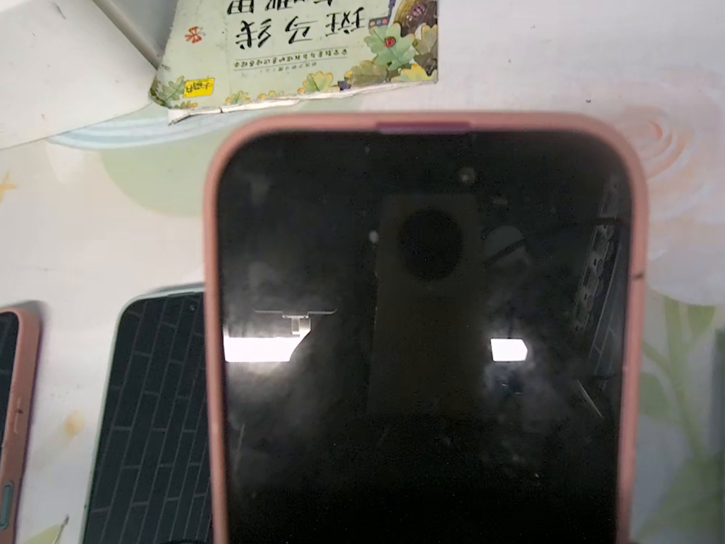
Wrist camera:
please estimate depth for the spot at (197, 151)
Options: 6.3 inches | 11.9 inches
11.9 inches
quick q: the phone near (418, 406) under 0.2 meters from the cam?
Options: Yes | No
Yes
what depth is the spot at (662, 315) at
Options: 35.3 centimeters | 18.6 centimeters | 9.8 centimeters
18.6 centimeters
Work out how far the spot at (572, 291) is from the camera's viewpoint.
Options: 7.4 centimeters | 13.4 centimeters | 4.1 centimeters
7.4 centimeters
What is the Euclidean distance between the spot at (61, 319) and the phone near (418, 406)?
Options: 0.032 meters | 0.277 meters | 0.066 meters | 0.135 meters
0.277 meters
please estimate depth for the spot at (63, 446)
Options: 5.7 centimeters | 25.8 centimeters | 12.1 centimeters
25.8 centimeters
